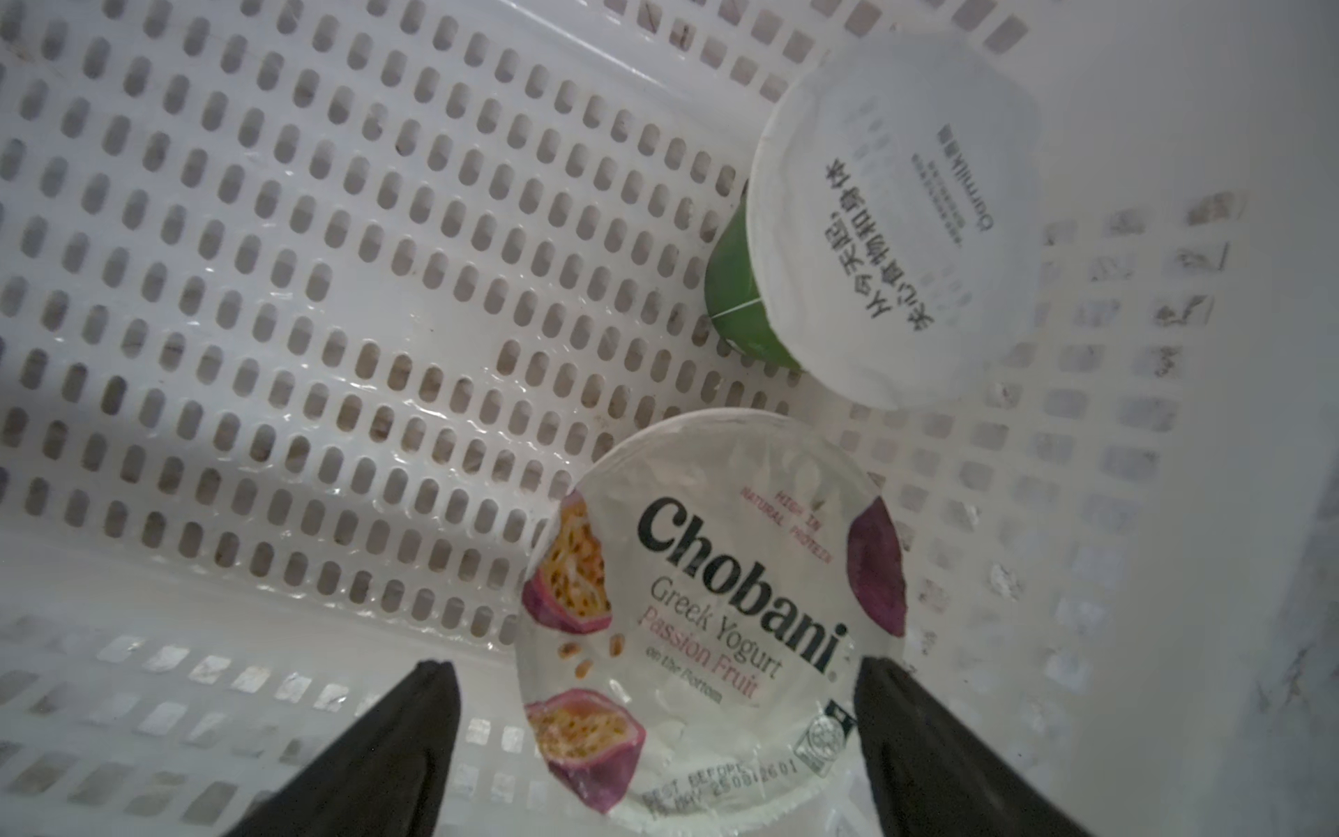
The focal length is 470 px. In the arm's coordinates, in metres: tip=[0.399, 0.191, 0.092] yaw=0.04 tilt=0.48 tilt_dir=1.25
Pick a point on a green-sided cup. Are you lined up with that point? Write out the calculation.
Green-sided cup: at (871, 253)
Spot straight below the gripper: (653, 656)
Offset right in the picture ≈ 0.040 m
Offset up in the picture ≈ 0.081 m
Picture right, in the arm's axes = (cos(yaw), sin(yaw)) = (cos(0.04), sin(0.04)) = (0.999, 0.040)
Picture up, in the arm's axes = (-sin(yaw), cos(yaw)) = (-0.040, 0.999)
Move = offset right × picture right + offset up × picture up = 0.040 × (0.999, 0.040) + 0.081 × (-0.040, 0.999) = (0.037, 0.083) m
Target = tip + move = (0.399, 0.191) + (0.037, 0.083) = (0.436, 0.274) m
Distance to move = √(0.037² + 0.083²) = 0.091 m
Lined up (within 0.02 m)? 0.091 ≥ 0.02, so no
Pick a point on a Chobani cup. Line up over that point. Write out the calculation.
Chobani cup: at (709, 616)
Spot straight below the gripper: (653, 656)
Offset right in the picture ≈ 0.012 m
Offset up in the picture ≈ 0.008 m
Picture right, in the arm's axes = (cos(yaw), sin(yaw)) = (cos(0.04), sin(0.04)) = (0.999, 0.040)
Picture up, in the arm's axes = (-sin(yaw), cos(yaw)) = (-0.040, 0.999)
Move = offset right × picture right + offset up × picture up = 0.012 × (0.999, 0.040) + 0.008 × (-0.040, 0.999) = (0.012, 0.008) m
Target = tip + move = (0.399, 0.191) + (0.012, 0.008) = (0.411, 0.199) m
Distance to move = √(0.012² + 0.008²) = 0.014 m
Lined up before moving (within 0.02 m)? 0.014 < 0.02, so yes
